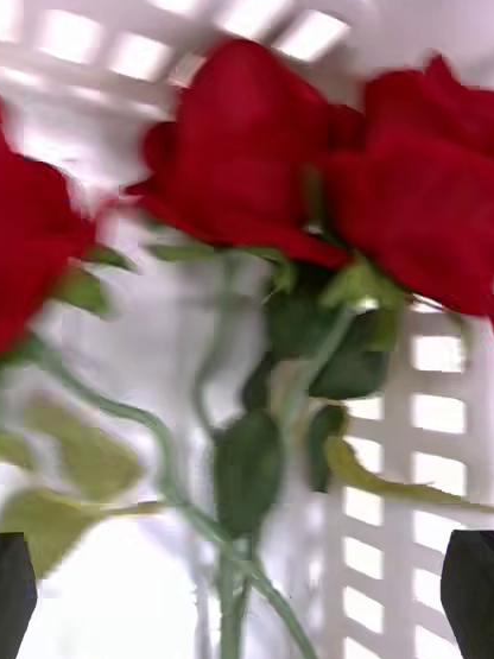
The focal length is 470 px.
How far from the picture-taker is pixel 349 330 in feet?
0.57

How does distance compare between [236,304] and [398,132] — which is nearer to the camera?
[398,132]

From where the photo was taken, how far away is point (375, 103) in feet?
0.46

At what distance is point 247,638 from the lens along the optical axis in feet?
0.71

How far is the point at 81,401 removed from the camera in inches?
7.03

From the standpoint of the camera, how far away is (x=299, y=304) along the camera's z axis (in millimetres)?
172

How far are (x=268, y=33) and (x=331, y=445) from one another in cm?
16.9

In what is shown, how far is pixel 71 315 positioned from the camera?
0.18m

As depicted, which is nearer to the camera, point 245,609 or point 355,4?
point 355,4

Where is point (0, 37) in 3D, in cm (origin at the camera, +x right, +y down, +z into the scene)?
(-8.3, -9.8, 14.9)

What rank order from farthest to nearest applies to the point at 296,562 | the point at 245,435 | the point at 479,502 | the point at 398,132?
the point at 296,562 → the point at 479,502 → the point at 245,435 → the point at 398,132

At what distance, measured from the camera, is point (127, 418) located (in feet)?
0.61

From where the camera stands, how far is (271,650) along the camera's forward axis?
0.728 ft

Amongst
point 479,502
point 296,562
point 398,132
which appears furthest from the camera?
point 296,562

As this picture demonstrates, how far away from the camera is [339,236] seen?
158 mm

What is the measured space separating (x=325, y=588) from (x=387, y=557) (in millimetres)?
40

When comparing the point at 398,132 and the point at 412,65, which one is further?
the point at 412,65

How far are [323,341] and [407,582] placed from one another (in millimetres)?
126

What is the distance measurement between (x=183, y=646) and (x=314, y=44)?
0.798 ft

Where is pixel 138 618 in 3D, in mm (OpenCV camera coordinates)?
(-44, 117, 190)

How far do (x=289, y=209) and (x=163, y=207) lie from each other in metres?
0.04

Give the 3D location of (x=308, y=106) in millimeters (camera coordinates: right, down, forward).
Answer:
(20, -74, 153)

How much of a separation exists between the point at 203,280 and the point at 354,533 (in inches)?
5.54
